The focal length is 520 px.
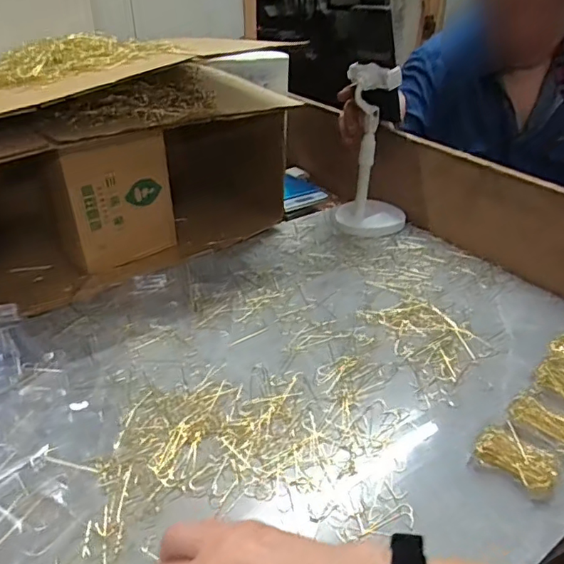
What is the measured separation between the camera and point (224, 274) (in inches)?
31.07

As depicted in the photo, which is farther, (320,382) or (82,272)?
(82,272)

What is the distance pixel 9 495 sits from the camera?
0.436 metres

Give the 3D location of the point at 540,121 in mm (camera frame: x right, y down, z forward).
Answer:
(621, -386, 1242)

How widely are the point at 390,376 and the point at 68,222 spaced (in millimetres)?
489

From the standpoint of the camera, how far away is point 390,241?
0.889 m

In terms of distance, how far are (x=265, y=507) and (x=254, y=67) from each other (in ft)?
2.754

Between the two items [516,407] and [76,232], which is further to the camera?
[76,232]

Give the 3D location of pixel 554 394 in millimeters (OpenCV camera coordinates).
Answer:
(296, 122, 562)

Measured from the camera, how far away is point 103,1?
3.390 ft

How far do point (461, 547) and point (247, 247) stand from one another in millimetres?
547

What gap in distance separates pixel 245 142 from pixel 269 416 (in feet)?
1.773

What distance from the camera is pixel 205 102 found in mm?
694

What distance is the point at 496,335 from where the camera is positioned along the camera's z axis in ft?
2.215

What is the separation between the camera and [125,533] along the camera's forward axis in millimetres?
423

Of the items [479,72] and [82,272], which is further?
[479,72]

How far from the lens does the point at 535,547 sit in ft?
1.372

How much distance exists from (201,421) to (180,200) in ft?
2.051

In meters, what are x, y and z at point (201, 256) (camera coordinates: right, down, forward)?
(-0.127, -0.041, 0.816)

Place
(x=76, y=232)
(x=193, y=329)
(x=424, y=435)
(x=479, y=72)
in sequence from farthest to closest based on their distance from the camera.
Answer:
(x=479, y=72), (x=76, y=232), (x=193, y=329), (x=424, y=435)

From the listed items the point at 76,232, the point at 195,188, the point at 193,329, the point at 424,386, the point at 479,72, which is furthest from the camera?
the point at 479,72

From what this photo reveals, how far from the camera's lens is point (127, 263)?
2.543 ft

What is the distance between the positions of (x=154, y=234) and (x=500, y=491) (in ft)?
1.887
